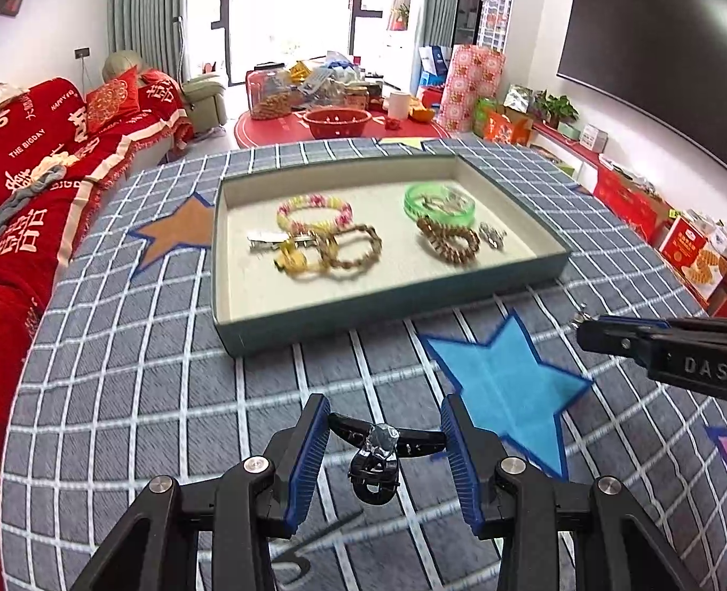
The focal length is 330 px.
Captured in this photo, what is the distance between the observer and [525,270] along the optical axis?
24.1cm

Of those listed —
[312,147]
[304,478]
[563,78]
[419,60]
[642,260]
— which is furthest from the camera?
[419,60]

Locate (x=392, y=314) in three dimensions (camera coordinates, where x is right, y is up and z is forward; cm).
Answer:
(1.9, -1.3, 22.3)

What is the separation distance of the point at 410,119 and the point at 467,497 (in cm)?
119.2

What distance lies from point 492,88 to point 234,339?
280.9 centimetres

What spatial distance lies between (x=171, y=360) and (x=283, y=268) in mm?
114

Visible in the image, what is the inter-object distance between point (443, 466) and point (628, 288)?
28.8 cm

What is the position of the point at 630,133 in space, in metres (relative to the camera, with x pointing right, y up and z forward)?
(1.631, 1.067, 1.370)

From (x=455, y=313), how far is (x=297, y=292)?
118mm

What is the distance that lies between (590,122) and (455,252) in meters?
2.35

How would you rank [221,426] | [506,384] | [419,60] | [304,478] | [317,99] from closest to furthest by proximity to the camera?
[304,478]
[221,426]
[506,384]
[317,99]
[419,60]

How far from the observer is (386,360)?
206 mm

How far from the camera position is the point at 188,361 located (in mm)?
199

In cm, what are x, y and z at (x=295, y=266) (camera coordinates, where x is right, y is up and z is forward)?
(-5.3, 2.3, 25.4)

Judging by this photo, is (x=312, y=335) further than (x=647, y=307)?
No

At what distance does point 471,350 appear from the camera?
21.3cm

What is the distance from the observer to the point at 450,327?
0.23 meters

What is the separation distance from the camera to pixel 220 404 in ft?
0.58

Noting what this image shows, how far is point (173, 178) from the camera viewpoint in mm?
414

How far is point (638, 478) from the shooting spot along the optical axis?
13.5cm

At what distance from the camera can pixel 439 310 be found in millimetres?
238

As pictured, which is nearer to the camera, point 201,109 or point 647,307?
point 647,307

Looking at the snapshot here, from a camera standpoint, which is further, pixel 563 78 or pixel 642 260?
pixel 563 78
